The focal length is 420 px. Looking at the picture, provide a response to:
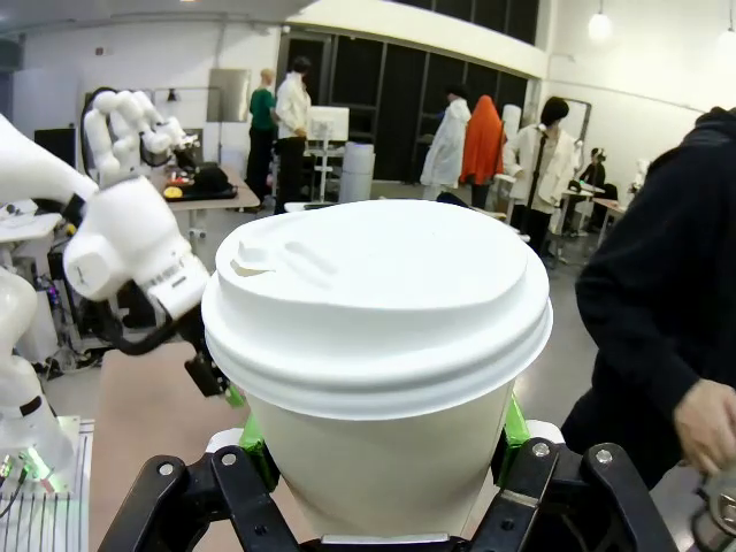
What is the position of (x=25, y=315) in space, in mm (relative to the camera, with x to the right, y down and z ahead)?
(-632, 57, 594)

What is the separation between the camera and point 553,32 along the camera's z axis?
6389mm

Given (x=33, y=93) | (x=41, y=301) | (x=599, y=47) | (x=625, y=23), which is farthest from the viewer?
(x=599, y=47)

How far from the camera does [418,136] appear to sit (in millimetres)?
7211

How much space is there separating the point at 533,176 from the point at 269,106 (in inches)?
117.72

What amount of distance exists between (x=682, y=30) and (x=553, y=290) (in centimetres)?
450.6

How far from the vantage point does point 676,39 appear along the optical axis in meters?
4.031

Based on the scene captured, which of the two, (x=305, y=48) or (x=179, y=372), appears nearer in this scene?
(x=179, y=372)

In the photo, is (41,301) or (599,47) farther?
(599,47)

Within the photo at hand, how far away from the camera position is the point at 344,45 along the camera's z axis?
236.18 inches

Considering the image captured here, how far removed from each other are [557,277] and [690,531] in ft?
10.275

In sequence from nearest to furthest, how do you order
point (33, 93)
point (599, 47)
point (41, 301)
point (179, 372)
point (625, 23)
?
1. point (179, 372)
2. point (41, 301)
3. point (33, 93)
4. point (625, 23)
5. point (599, 47)

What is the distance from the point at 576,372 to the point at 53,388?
129.80 inches

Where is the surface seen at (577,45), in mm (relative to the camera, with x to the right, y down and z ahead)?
(3716, -4228, 5916)

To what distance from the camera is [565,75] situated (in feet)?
20.883

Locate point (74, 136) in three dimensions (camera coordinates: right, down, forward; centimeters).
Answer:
(-197.3, -100.1, 221.7)

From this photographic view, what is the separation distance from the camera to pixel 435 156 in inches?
140.98

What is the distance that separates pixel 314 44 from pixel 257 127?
2455mm

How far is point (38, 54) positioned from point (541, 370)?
7059 millimetres

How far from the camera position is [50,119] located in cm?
439.4

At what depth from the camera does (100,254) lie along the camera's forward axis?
0.448 m

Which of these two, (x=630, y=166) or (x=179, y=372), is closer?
(x=179, y=372)

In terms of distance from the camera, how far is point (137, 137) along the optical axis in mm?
2348
